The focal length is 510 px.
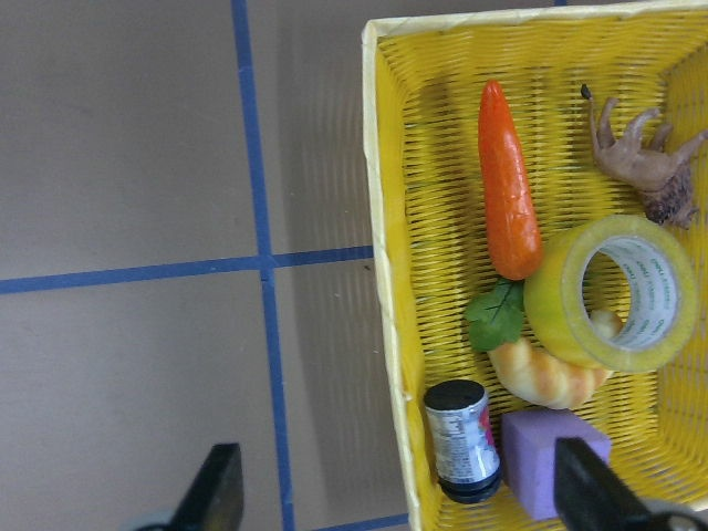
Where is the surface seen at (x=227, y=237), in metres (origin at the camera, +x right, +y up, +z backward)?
(-0.094, 0.021, -0.376)

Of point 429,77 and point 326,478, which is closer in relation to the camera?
point 429,77

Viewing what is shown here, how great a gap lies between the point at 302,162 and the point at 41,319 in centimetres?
21.7

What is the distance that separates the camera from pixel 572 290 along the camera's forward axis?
1.152 feet

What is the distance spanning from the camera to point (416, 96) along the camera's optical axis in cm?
37.0

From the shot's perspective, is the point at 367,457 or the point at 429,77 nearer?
the point at 429,77

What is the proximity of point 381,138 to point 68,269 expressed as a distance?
0.776ft

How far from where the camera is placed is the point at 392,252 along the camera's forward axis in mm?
338

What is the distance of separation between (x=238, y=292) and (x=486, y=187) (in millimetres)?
196

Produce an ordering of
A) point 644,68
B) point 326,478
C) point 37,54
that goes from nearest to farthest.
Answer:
point 37,54 → point 644,68 → point 326,478

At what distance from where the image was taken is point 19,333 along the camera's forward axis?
0.364m

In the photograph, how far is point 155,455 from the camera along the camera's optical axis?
400 millimetres

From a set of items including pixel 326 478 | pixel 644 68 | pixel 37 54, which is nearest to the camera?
pixel 37 54

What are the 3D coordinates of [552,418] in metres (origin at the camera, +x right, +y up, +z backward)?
(0.155, -0.121, -0.406)

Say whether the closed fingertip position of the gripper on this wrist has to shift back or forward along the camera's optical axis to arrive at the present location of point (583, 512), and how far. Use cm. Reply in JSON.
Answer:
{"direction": "back", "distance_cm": 3.4}

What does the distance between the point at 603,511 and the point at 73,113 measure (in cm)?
36.9

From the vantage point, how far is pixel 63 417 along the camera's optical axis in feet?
1.252

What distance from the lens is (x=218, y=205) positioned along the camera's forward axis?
37.1 centimetres

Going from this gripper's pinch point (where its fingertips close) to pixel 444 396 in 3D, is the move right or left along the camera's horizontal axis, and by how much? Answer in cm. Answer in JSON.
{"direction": "right", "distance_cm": 5.4}

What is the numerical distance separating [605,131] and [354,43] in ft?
0.643

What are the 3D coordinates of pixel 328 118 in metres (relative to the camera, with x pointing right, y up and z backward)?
(-0.020, 0.106, -0.372)

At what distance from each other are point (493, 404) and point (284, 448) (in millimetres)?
175

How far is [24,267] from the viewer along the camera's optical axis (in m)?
0.356

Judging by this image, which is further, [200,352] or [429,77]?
[200,352]

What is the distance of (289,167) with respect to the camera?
374 mm

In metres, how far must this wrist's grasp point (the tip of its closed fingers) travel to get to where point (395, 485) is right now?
0.312

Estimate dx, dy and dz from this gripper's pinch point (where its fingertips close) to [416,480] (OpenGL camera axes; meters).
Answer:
(0.030, -0.092, -0.199)
